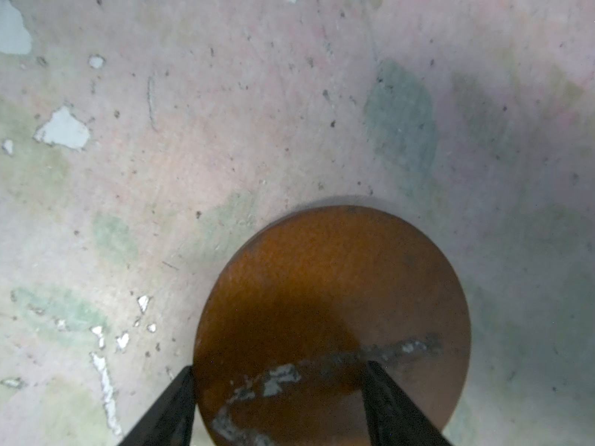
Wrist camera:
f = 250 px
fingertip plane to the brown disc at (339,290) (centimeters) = 1.2
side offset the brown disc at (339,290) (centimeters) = right: 2.4
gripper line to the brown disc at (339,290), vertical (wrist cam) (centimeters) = up: 2.8
